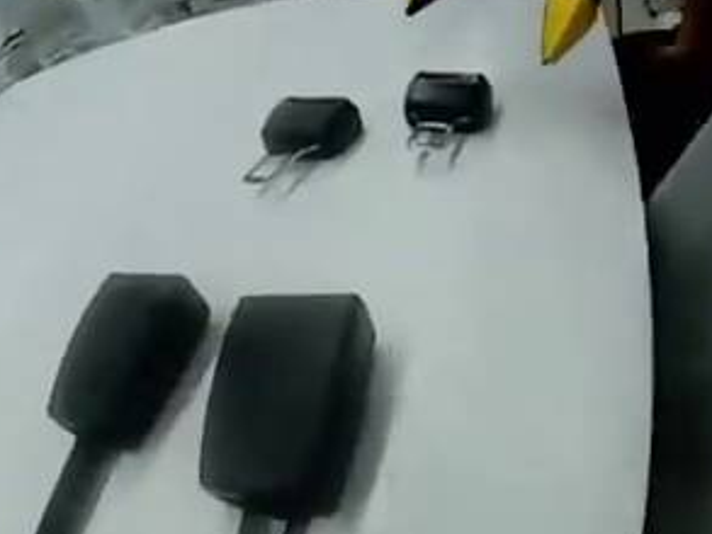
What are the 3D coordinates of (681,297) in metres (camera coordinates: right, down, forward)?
(0.144, 0.005, 0.198)

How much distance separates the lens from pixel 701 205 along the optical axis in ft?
0.67

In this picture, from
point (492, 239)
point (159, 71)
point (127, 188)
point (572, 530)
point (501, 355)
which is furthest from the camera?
point (159, 71)

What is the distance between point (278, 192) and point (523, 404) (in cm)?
17.7

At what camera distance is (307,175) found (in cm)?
29.3

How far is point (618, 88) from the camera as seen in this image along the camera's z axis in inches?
13.26

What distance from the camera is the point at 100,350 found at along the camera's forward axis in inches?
7.38

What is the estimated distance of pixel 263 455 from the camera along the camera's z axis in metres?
0.15

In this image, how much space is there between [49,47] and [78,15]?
264 mm

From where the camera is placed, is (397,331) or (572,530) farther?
(397,331)

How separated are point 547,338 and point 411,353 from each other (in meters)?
0.05

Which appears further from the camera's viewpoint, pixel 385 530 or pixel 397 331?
pixel 397 331

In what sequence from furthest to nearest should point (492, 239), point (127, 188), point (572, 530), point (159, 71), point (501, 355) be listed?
point (159, 71) > point (127, 188) > point (492, 239) > point (501, 355) > point (572, 530)

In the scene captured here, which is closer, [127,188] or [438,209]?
[438,209]

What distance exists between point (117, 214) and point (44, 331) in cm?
9.4

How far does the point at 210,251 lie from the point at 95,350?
8.7 cm

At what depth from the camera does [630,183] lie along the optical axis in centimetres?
25.3

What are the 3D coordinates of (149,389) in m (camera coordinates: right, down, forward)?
(-0.082, 0.046, 0.188)

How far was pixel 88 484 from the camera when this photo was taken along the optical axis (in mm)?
171

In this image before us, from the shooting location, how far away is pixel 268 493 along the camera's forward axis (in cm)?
14.3

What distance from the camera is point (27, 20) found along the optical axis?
2.50m

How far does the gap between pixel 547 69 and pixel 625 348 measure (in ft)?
0.88

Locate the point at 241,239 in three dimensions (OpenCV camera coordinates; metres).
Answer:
(-0.058, -0.015, 0.260)
